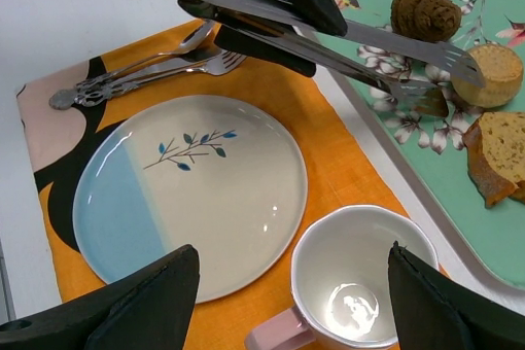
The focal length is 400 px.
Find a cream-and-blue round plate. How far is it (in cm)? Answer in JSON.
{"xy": [187, 195], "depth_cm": 36.4}
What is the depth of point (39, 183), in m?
0.380
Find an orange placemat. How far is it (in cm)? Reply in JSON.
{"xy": [341, 164], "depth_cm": 37.3}
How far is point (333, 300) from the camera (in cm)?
31.2
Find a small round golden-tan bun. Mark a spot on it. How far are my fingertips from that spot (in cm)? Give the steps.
Where the fingertips would meet: at (293, 255), depth ≈ 14.9 cm
Small round golden-tan bun: at (495, 73), depth ≈ 37.6 cm
Forward = object depth - fingertip depth = 37.6 - 14.9 = 22.7 cm
Right of the fingertips ≈ 18.0 cm
Down from the fingertips ≈ -14.6 cm
Total distance = sqrt(forward^2 + right^2 + down^2) = sqrt(22.7^2 + 18.0^2 + (-14.6)^2) = 32.4 cm
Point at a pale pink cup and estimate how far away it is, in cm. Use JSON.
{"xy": [356, 278], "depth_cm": 31.0}
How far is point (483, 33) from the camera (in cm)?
44.5
